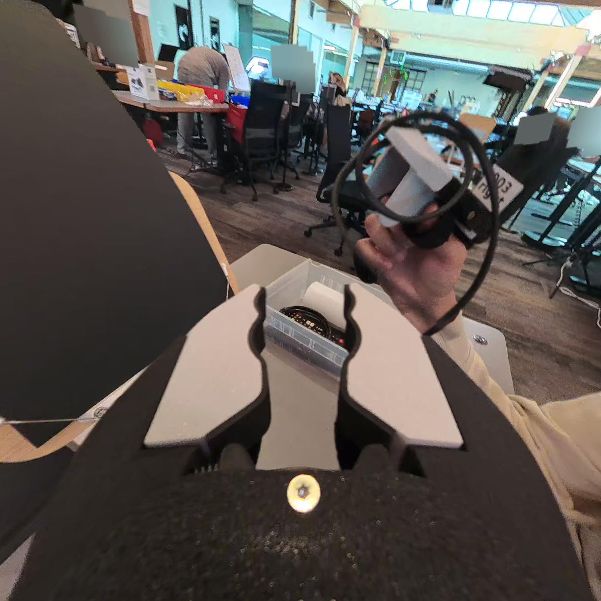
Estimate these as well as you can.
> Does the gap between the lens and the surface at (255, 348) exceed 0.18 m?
No.
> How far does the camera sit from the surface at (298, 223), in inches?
107.1 in.
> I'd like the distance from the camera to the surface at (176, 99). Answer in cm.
258.3 cm.
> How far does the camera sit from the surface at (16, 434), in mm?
248 mm.
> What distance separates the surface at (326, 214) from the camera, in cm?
299.4 cm.
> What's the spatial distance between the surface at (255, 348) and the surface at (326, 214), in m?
3.076 m.
